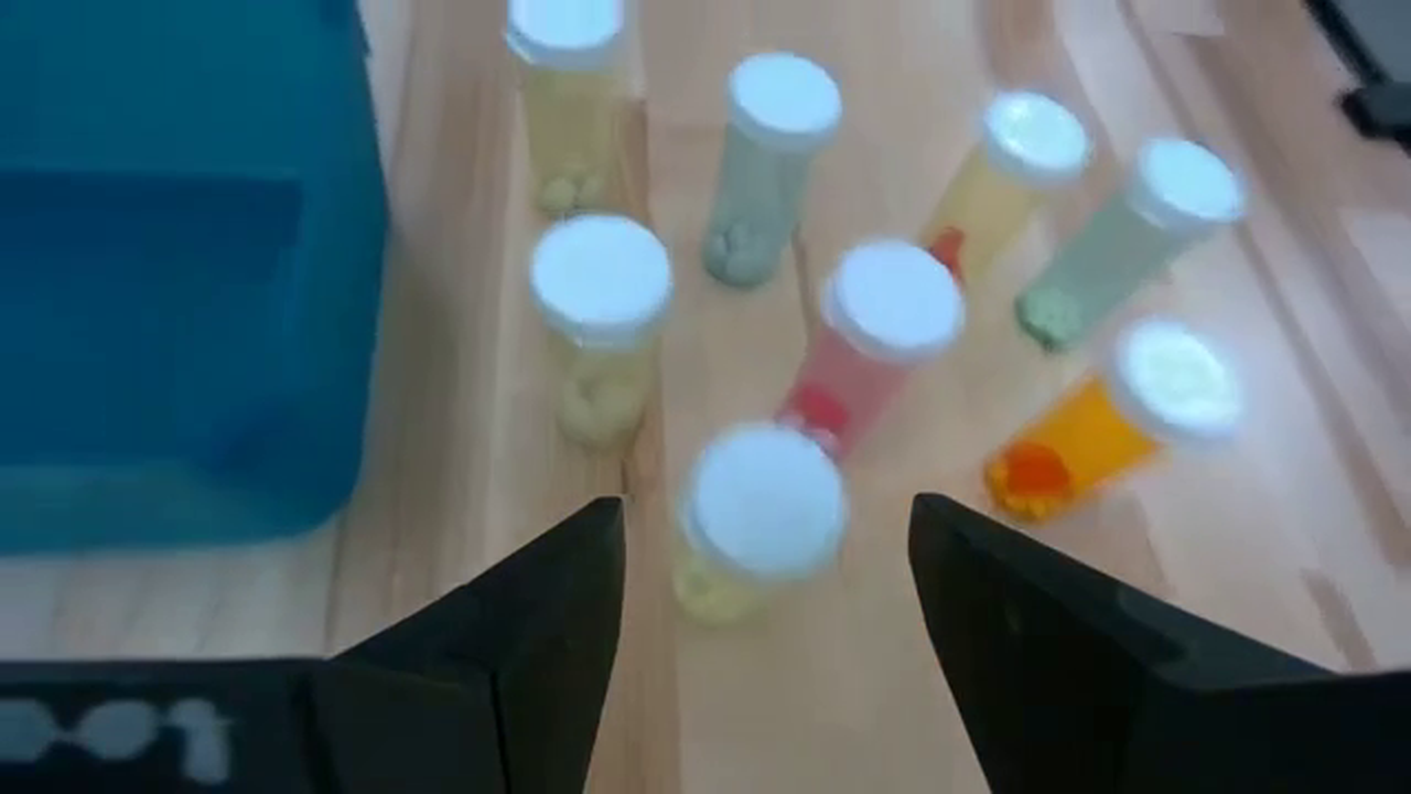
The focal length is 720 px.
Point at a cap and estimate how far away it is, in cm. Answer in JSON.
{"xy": [766, 497], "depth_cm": 12.1}
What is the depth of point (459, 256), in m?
0.21
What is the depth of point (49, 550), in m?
0.15
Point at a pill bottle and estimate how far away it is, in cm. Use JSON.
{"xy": [785, 102], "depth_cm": 16.8}
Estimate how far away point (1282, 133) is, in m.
0.29
